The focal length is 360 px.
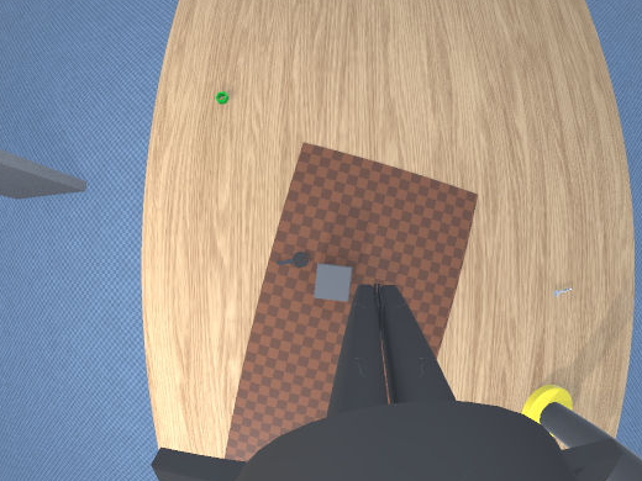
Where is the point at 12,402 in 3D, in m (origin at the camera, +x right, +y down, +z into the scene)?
(-1.721, 0.845, 1.309)

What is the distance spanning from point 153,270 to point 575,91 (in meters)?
0.734

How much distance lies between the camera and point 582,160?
18.27 inches

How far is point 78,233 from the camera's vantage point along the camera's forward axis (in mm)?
1367

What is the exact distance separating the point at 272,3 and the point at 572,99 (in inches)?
20.58

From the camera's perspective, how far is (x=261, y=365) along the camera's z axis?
446 millimetres

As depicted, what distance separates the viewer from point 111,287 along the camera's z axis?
4.427 feet

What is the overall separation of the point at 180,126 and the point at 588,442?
2.224 feet

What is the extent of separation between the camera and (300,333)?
1.472 feet

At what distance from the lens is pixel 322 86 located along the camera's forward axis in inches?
18.61

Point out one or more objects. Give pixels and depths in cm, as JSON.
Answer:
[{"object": "key", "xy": [296, 260], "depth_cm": 45.1}, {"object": "cube", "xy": [332, 281], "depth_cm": 41.2}, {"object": "nut", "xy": [221, 94], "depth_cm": 46.7}]

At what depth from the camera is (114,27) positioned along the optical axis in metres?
1.443

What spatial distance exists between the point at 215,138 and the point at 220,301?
8.69 inches

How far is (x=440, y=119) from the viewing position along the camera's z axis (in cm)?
46.9

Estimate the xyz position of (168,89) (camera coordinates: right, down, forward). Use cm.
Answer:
(-23.2, -22.8, 47.5)

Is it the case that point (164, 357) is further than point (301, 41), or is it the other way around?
point (301, 41)
